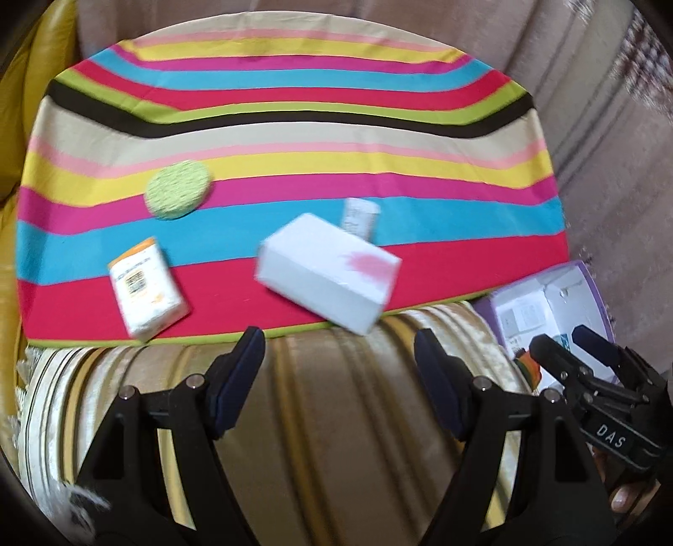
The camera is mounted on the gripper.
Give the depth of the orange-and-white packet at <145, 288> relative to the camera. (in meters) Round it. Roughly 0.15 m from the viewpoint.
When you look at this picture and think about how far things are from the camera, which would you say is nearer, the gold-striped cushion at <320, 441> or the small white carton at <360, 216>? It's the gold-striped cushion.
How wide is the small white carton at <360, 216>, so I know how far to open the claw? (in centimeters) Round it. About 3 cm, judging by the image.
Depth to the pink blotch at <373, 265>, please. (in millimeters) That's 179 mm.
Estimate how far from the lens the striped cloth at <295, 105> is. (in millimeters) 371 mm from the camera.
